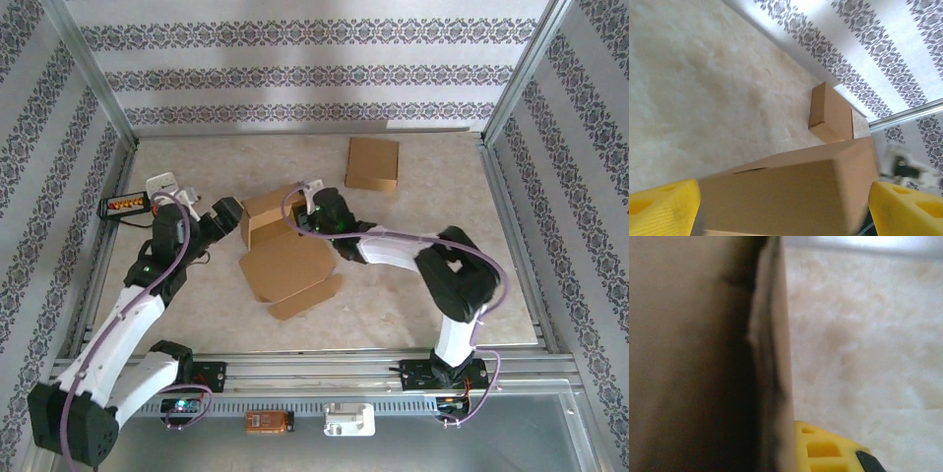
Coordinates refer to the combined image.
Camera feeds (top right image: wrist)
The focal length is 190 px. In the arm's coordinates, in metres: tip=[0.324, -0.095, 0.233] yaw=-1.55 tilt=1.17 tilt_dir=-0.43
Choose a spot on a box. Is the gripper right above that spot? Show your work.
Box: at (791, 192)
Spot straight below the gripper: (649, 211)
Error right in the image ~ 0.044 m
Error up in the image ~ 0.008 m
Image right, in the arm's axes = (cos(yaw), sin(yaw)) = (cos(-1.55), sin(-1.55)) = (0.021, -1.000)
Image up, in the arm's axes = (-sin(yaw), cos(yaw)) = (1.000, 0.021)
Move = error right * image right + error up * image up = 0.044 * (0.021, -1.000) + 0.008 * (1.000, 0.021) = (0.009, -0.044) m
Target = tip + move = (0.324, -0.095) + (0.009, -0.044) = (0.333, -0.139) m
Length of the move = sqrt(0.009**2 + (-0.044)**2) = 0.045 m
Lined up (within 0.02 m)? 0.045 >= 0.02, so no
